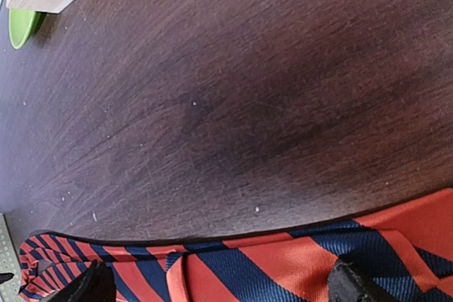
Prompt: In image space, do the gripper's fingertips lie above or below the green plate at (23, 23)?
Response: below

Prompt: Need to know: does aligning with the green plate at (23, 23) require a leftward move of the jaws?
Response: yep

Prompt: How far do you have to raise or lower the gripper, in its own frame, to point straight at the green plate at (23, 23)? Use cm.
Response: up: 9.2 centimeters

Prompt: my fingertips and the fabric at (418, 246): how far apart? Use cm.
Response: 7.0 centimeters

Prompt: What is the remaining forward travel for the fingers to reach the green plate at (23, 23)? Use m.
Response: 0.248 meters

